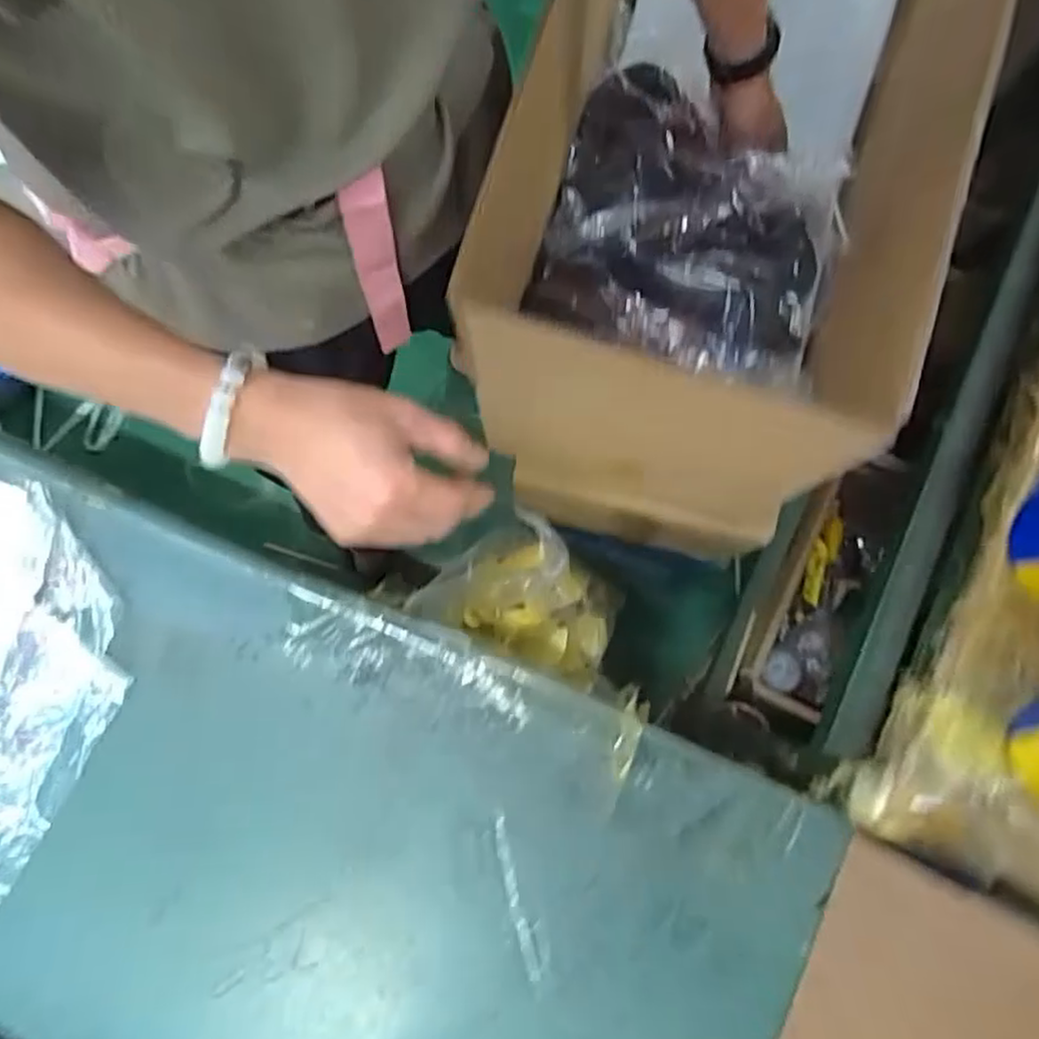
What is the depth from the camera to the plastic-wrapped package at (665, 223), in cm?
70.2
